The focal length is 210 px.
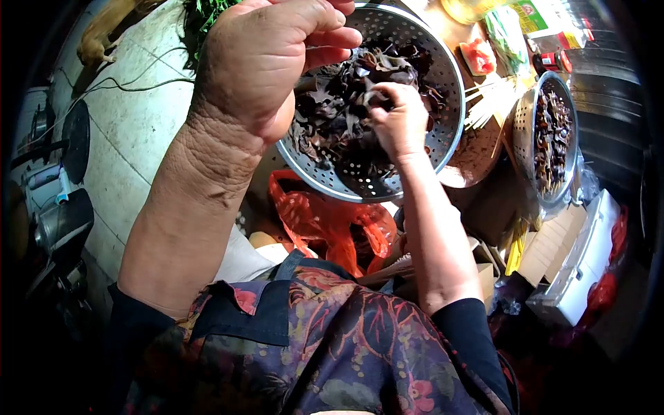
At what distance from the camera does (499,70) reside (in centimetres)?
33.7

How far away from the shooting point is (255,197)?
0.580 m

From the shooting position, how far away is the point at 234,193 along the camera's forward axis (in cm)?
12.3

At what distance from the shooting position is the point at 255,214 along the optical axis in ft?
1.958

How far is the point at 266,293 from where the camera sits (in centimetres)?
18.2

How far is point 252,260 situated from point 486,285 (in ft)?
2.325

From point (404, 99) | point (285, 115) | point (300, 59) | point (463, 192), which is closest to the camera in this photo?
point (300, 59)

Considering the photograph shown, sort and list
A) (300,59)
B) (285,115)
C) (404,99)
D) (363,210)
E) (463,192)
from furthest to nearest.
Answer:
1. (463,192)
2. (363,210)
3. (404,99)
4. (285,115)
5. (300,59)

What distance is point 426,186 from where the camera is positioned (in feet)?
0.873

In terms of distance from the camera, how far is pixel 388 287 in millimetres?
309

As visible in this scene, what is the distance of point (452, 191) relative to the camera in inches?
28.39

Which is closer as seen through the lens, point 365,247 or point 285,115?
point 285,115

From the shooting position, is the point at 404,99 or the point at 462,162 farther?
the point at 462,162

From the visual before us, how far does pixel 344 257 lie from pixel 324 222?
11.0cm

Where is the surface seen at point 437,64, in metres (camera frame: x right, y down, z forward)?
(0.190, -0.249, 0.302)

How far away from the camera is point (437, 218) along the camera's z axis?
252 millimetres

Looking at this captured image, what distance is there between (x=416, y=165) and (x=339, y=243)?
11.41 inches

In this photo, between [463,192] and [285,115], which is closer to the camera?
[285,115]

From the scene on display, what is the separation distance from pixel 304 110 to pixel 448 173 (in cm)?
46.6

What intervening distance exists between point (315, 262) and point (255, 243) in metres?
0.173

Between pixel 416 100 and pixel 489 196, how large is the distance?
2.196 ft

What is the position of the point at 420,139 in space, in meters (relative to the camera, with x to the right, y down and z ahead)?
(0.124, -0.086, 0.282)

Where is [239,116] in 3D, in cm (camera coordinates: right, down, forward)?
(-4.3, -3.7, 8.4)
